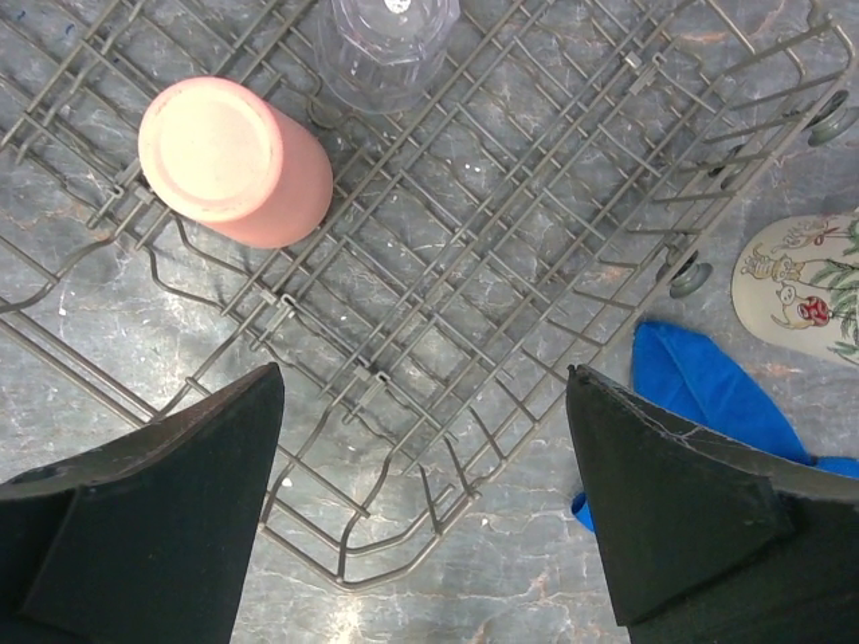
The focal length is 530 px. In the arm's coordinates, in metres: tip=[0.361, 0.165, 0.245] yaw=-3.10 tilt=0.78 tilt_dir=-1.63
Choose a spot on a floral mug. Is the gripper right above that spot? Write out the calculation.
Floral mug: at (805, 289)
Going straight down, the gripper lands at: (390, 309)
Gap right in the picture ≈ 0.266 m
Gap up in the picture ≈ 0.018 m
Picture right, in the arm's axes = (cos(yaw), sin(yaw)) = (cos(-3.10), sin(-3.10)) = (-0.999, -0.042)
Picture up, in the arm's axes = (-sin(yaw), cos(yaw)) = (0.042, -0.999)
Move = gap right × picture right + gap up × picture up = 0.266 × (-0.999, -0.042) + 0.018 × (0.042, -0.999) = (-0.265, -0.029) m
New position = tip + move = (0.361, 0.165) + (-0.265, -0.029) = (0.096, 0.136) m
Length of the move = √((-0.265)² + (-0.029)²) = 0.267 m
Lined up (within 0.02 m)? 0.267 ≥ 0.02, so no
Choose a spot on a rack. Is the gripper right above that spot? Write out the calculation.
Rack: at (537, 255)
Going straight down, the gripper lands at: (390, 309)
Gap right in the picture ≈ 0.108 m
Gap up in the picture ≈ 0.039 m
Picture right, in the arm's axes = (cos(yaw), sin(yaw)) = (cos(-3.10), sin(-3.10)) = (-0.999, -0.042)
Picture up, in the arm's axes = (-sin(yaw), cos(yaw)) = (0.042, -0.999)
Move = gap right × picture right + gap up × picture up = 0.108 × (-0.999, -0.042) + 0.039 × (0.042, -0.999) = (-0.106, -0.043) m
New position = tip + move = (0.361, 0.165) + (-0.106, -0.043) = (0.255, 0.122) m
Length of the move = √((-0.106)² + (-0.043)²) = 0.114 m
Lined up (within 0.02 m)? 0.114 ≥ 0.02, so no
